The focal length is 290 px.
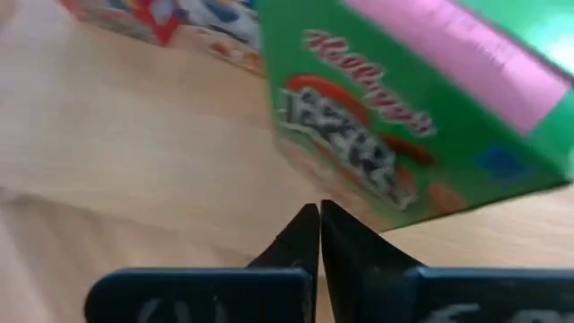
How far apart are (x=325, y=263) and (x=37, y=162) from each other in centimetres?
18.1

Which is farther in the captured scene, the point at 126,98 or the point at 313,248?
the point at 126,98

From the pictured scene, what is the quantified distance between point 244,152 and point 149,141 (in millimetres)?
58

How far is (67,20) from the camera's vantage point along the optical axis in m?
0.202

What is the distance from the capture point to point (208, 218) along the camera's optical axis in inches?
6.35

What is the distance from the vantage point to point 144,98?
0.183 meters

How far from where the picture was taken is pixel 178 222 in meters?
0.160

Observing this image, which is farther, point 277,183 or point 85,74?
point 85,74

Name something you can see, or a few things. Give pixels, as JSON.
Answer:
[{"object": "green box", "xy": [353, 211]}]

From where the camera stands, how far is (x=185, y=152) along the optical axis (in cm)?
17.3

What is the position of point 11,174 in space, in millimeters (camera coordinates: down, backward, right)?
(7, -167, -163)

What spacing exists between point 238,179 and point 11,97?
15.6 cm

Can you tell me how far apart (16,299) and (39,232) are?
42mm

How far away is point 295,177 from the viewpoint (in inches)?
6.64

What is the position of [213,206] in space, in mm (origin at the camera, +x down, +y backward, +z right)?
(25, -163, -44)

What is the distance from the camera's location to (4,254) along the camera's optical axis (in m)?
0.198

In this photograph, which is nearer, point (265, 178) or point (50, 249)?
point (265, 178)

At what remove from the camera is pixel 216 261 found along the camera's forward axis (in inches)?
6.43
